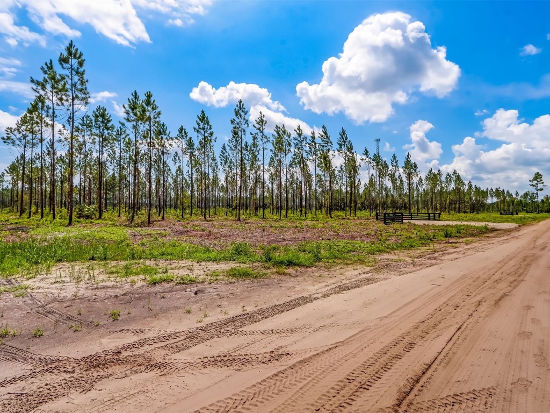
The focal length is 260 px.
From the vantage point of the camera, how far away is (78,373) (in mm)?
3468

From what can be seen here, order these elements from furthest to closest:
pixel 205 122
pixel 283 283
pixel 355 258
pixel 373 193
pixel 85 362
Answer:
1. pixel 373 193
2. pixel 205 122
3. pixel 355 258
4. pixel 283 283
5. pixel 85 362

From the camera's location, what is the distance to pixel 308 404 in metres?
2.85

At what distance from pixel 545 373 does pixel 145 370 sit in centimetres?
530

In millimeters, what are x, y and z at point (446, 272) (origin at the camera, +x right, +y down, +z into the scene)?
(5793, 2245, 8527)

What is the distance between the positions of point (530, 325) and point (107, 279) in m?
9.90

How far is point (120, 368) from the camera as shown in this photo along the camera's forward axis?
3561mm

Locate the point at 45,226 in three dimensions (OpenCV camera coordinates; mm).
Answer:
(-20401, 1762, 23413)

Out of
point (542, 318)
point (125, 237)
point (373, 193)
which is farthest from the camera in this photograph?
point (373, 193)

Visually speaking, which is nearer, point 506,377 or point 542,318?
point 506,377

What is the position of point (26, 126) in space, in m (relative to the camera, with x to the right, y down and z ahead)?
(-31.65, -10.22, 33.57)

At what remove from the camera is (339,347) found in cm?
400

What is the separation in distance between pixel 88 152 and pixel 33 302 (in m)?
42.5

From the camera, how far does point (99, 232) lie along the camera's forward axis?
62.1 feet

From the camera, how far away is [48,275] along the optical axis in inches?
311

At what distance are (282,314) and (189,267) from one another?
485 centimetres

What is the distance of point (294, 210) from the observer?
72.6 m

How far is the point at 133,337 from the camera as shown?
4.43 m

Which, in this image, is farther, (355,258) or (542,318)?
(355,258)

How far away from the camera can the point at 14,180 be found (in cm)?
5300

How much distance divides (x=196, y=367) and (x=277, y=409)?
1343 millimetres

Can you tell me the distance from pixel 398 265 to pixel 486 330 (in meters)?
5.50

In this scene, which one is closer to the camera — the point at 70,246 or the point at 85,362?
the point at 85,362
